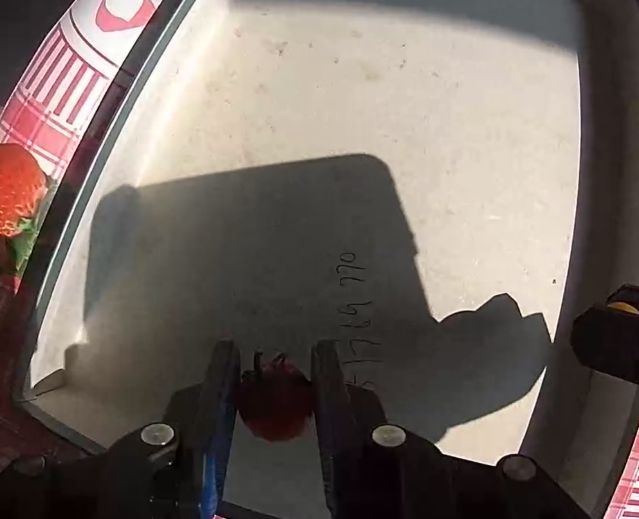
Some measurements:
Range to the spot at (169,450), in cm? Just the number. 7.5
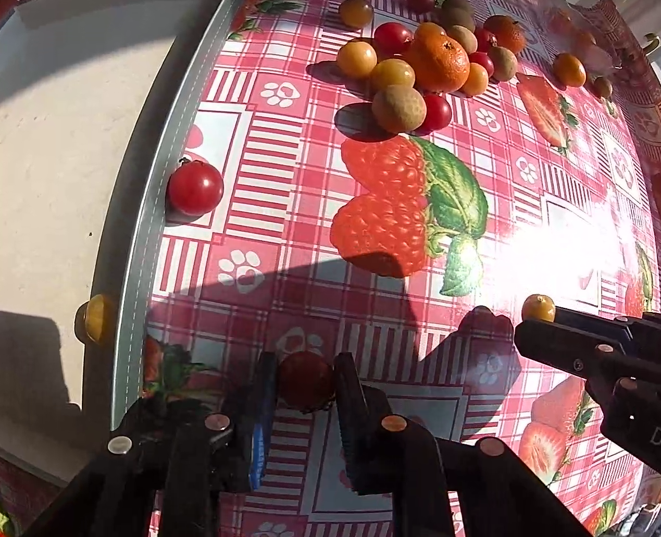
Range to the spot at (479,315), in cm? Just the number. 15.3
